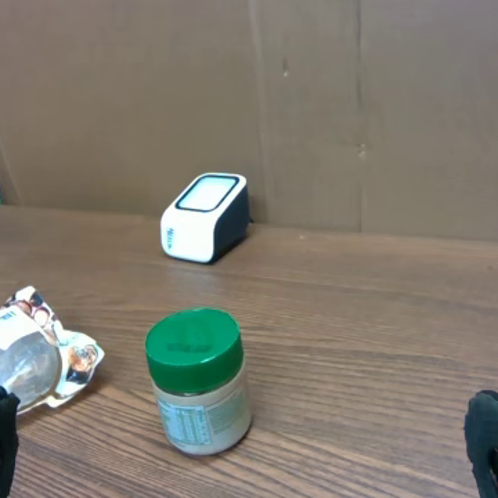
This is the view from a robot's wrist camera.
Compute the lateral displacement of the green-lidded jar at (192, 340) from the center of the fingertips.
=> 4.1 cm to the left
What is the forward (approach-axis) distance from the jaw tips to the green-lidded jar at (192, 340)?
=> About 17.9 cm
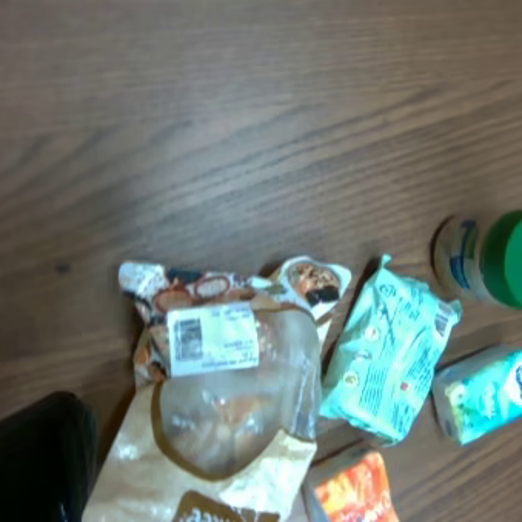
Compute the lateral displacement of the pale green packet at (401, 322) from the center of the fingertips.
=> 5.0 cm to the right
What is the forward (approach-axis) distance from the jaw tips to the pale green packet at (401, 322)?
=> About 21.9 cm
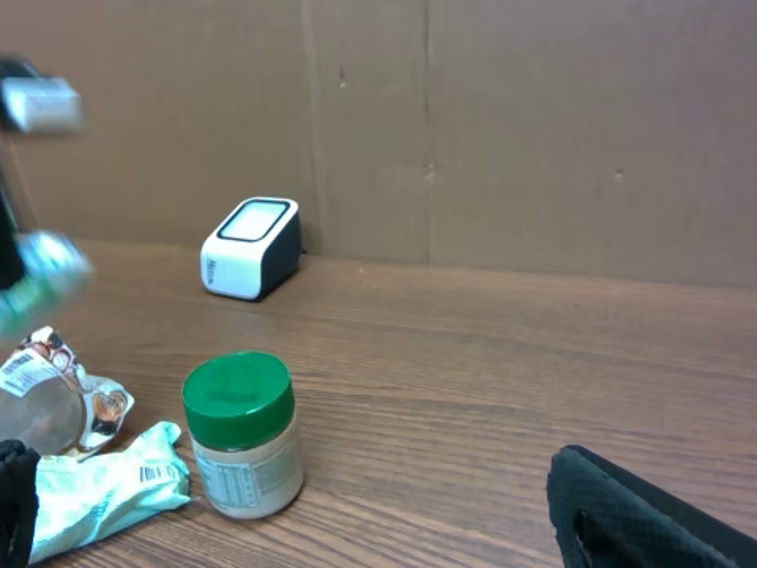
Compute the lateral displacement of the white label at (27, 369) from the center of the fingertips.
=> 22.5 cm to the left
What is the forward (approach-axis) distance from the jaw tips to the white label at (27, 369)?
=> About 26.9 cm
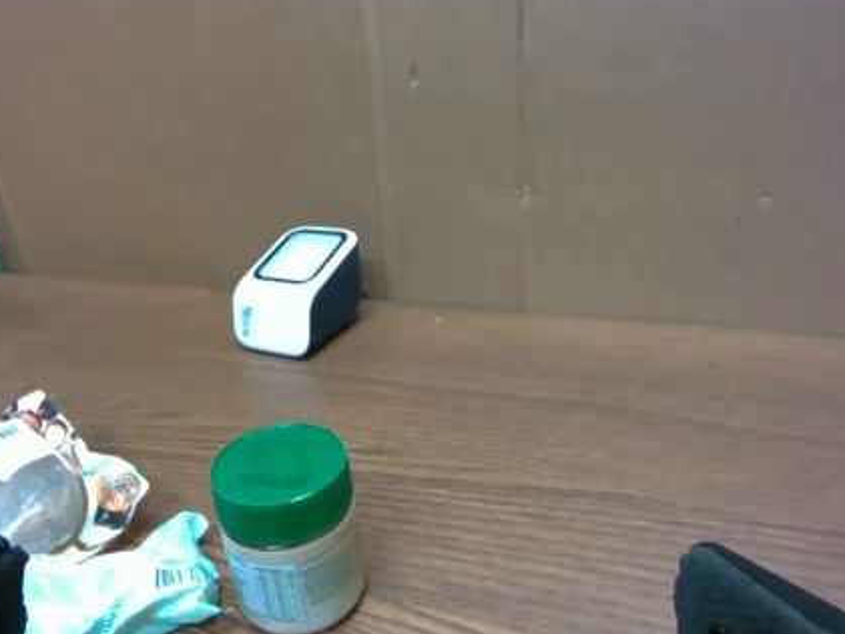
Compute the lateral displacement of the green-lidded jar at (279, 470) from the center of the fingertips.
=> 4.1 cm to the left
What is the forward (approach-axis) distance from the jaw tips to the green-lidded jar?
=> About 17.8 cm
